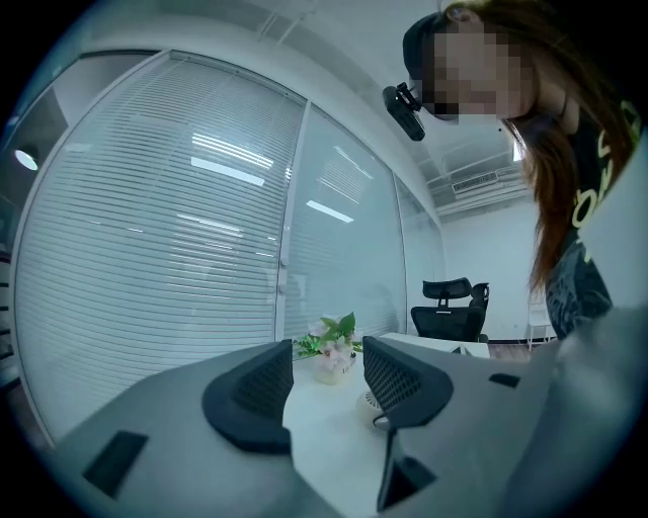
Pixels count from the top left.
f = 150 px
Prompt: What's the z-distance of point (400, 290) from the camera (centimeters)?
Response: 114.0 centimeters.

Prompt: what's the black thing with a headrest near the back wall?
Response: an office chair

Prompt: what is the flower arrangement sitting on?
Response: a white table

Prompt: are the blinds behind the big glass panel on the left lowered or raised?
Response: the blinds are lowered.

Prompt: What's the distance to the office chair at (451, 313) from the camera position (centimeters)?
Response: 78.0 centimeters.

